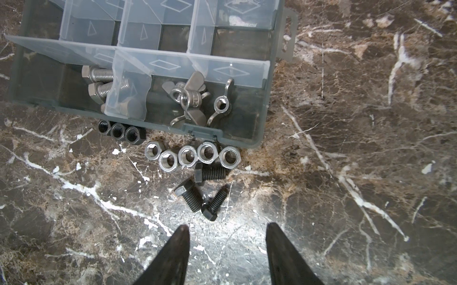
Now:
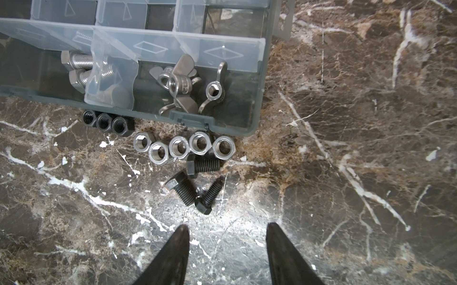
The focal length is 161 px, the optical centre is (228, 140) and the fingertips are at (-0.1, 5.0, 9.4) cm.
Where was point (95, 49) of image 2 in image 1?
[116, 67]
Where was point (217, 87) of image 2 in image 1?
[225, 101]
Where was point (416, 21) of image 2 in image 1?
[409, 44]
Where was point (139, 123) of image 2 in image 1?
[150, 133]
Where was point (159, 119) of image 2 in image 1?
[172, 130]
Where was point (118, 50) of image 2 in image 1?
[134, 66]
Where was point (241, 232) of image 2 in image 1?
[245, 238]
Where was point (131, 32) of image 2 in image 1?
[148, 52]
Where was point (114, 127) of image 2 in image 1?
[127, 136]
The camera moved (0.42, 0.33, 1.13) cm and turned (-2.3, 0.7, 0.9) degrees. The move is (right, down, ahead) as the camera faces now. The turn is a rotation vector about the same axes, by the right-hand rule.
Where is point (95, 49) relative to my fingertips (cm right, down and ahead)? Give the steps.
In image 1: (116, 67)
Lens distortion: small
Without the rotation = (116, 67) rotated by (2.3, -0.7, -0.9) degrees = (110, 60)
Shift in x = 110 - 95 = 15 px
Pixels from centre = 110 - 228 = -118 px
Depth = (focal length × move right - pixels from centre × move ahead) / shift = (161 × 0.42 - (-118) × 1.13) / 15 = (67.62 - (-133.34)) / 15 = 200.96 / 15 = 13.4 cm
Right of the camera ≈ -11.2 cm
Down from the camera ≈ -7.2 cm
Offset = (right, down, depth) - fingertips = (-11.2, -7.2, 13.4) - (-0.1, 5.0, 9.4) = (-11.1, -12.2, 4.0) cm
If I closed now, would that point be between the fingertips? no
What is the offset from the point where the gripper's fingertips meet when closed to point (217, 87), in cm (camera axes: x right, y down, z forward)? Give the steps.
In image 1: (225, 101)
Lens distortion: small
Without the rotation = (225, 101) rotated by (2.3, -0.7, -0.9) degrees = (222, 94)
Shift in y = 94 - 87 = 7 px, too small to triangulate
Depth by eye ≈ 16.5 cm
Right of the camera ≈ -1.1 cm
Down from the camera ≈ -5.1 cm
Offset = (right, down, depth) - fingertips = (-1.1, -5.1, 16.5) - (-0.1, 5.0, 9.4) = (-1.0, -10.1, 7.1) cm
If I closed now, would that point be between the fingertips? no
